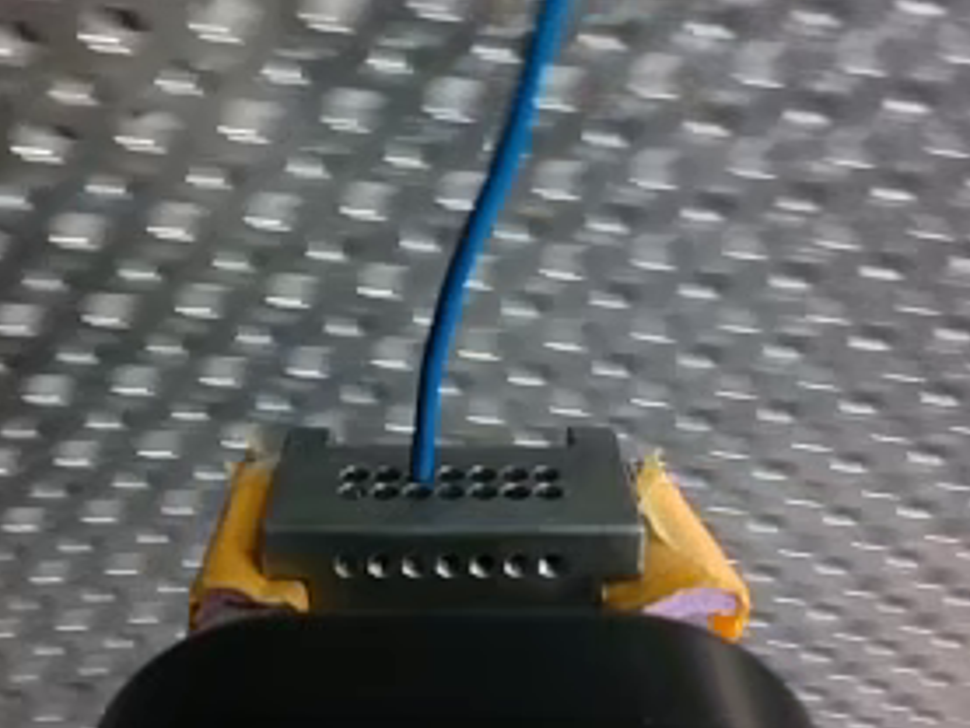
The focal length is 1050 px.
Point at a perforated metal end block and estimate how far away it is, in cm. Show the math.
Location: (513, 537)
Opposite edges: (263, 521), (638, 516)
Size in pixels = √((638 − 263)² + (521 − 516)²) = 375 px
True size ≈ 4.0 cm
Distance from the camera = focal length × true size / size in pixels = 1050 × 4.0 / 375 = 11.2 cm
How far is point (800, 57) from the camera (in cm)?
20.4
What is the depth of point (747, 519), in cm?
28.3
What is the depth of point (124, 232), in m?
0.219
